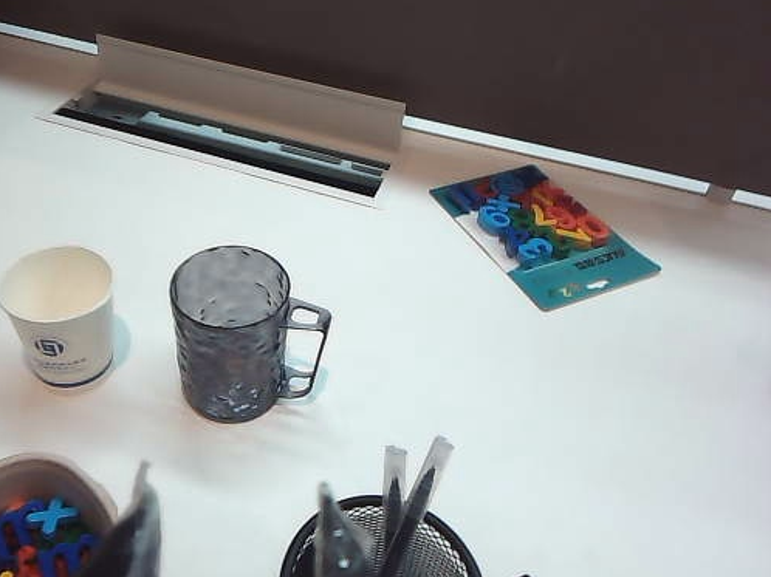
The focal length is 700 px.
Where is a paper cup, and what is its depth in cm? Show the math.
Pixel: (54, 294)
Edges: (52, 248), (58, 386)
Span in pixels = √((58 - 52)² + (386 - 248)²) = 138 px
True span ≈ 9.4 cm
Distance = focal length · true span / span in pixels = 700 · 9.4 / 138 = 47.7 cm
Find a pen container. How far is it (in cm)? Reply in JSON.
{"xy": [437, 565], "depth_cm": 33.2}
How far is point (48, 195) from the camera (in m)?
0.67
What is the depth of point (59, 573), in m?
0.37
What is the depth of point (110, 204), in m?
0.66
